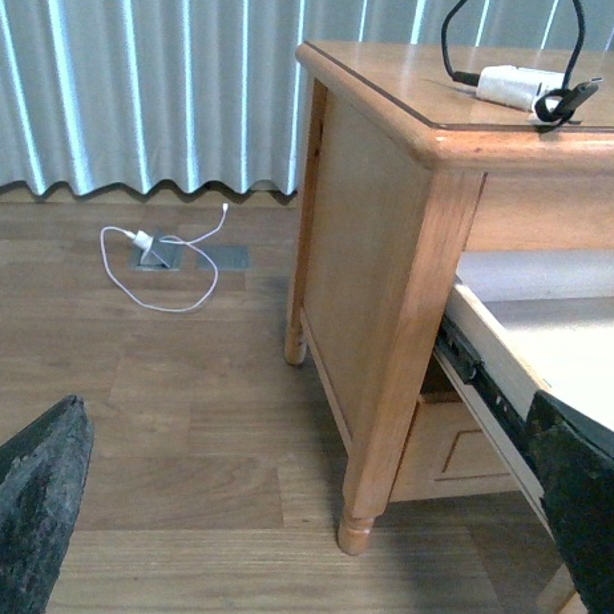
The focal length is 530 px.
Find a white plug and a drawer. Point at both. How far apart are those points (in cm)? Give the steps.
White plug: at (511, 85), depth ≈ 37.7 cm
Drawer: at (576, 324), depth ≈ 52.5 cm
Difference across the image ≈ 22.3 cm
Depth difference = 52.5 − 37.7 = 14.8 cm
Distance = √(difference across the image² + depth difference²) = √(22.3² + 14.8²) = 26.8 cm
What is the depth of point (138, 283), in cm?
118.8
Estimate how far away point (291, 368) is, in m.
0.95
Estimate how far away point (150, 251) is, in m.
1.31
